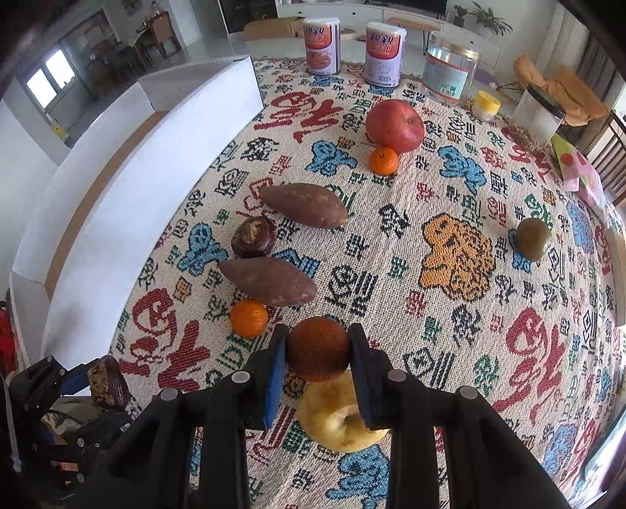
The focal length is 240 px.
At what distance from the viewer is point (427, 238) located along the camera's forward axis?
8.86 inches

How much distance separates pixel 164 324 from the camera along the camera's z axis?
216mm

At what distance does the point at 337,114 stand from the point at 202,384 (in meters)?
0.378

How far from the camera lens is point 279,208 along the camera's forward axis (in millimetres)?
225

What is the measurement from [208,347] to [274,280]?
0.321 feet

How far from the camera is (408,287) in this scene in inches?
8.30

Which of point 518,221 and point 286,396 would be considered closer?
point 286,396

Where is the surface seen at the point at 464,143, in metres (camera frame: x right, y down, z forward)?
(0.218, -0.187, 0.270)

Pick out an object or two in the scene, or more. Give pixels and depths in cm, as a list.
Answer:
- small brown rough-skinned fruit (319, 349): 10.2 cm

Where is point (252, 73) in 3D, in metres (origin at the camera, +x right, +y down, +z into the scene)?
(-0.097, -0.299, 0.268)

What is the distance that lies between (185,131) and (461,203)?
0.343 meters

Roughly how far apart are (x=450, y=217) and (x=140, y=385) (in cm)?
39.5

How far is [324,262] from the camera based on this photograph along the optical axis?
225mm

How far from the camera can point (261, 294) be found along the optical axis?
0.195 metres

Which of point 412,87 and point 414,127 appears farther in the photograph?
point 412,87

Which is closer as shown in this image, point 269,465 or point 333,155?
point 269,465

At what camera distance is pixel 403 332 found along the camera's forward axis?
0.198 m

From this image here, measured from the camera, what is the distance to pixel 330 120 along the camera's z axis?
294 mm
